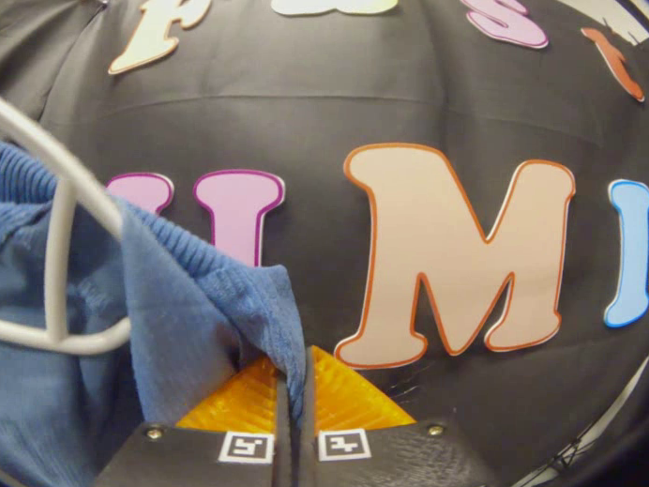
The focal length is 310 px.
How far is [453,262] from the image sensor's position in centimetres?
32.4

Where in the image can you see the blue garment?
[0, 293]

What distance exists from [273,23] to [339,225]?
0.417m

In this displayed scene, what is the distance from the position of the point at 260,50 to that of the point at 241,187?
0.273 metres

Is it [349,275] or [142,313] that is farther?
[349,275]

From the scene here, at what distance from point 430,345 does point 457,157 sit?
26.8 cm

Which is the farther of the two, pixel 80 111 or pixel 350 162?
pixel 80 111

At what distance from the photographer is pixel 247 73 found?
0.371 meters

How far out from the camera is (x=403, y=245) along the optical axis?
1.061 feet

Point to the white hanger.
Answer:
(62, 255)

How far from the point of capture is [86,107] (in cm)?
38.8

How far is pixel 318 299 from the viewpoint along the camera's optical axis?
34.4 cm

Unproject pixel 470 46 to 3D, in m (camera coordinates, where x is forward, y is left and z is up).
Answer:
(0.364, -0.266, 0.374)

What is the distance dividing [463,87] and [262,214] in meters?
0.361

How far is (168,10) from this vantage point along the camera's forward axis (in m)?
0.389

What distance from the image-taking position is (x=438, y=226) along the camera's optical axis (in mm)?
323

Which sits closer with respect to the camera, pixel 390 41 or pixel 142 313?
pixel 142 313

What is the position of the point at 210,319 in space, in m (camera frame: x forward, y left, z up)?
(0.112, 0.045, -0.036)

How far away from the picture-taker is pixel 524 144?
13.44 inches
